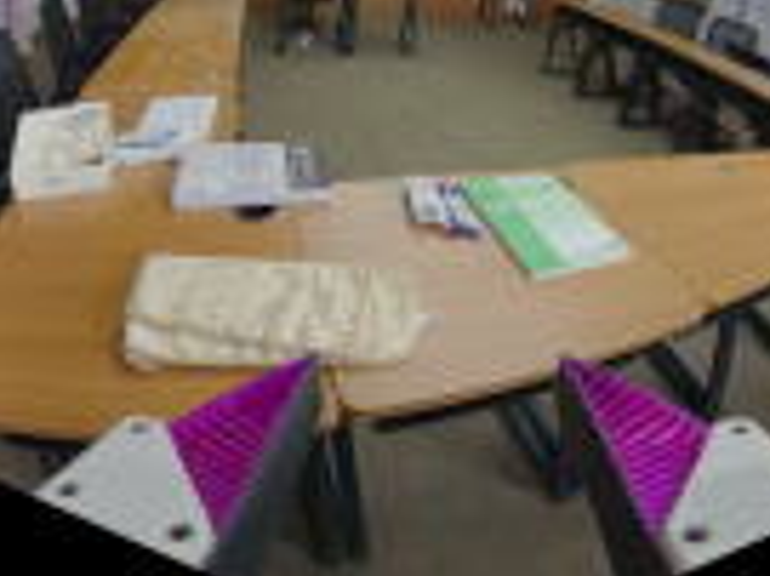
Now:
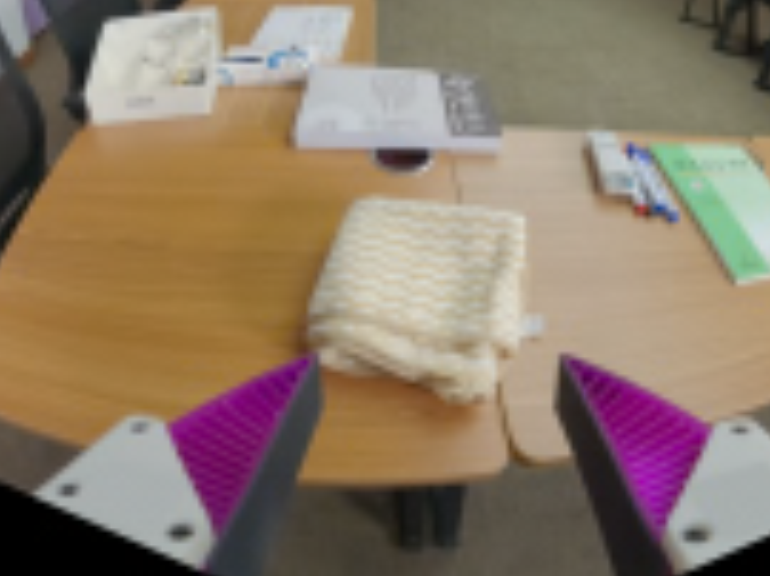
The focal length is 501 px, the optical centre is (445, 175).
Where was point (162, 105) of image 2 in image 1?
[71, 182]
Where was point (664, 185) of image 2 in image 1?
[470, 211]
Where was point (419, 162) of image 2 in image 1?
[267, 214]
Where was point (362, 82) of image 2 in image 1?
[223, 156]
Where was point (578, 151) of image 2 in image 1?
[397, 193]
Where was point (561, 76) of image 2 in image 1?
[424, 140]
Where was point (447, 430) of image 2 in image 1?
hidden
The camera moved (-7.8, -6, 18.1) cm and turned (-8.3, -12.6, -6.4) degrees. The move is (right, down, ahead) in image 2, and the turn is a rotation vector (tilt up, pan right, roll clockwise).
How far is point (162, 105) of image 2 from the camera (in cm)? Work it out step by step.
Match in image 1: (71, 182)
Lens distortion: too large to triangulate
Estimated depth ≈ 67.0 cm
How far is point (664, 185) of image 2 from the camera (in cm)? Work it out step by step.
Match in image 1: (470, 211)
Lens distortion: too large to triangulate
Estimated depth ≈ 67.4 cm
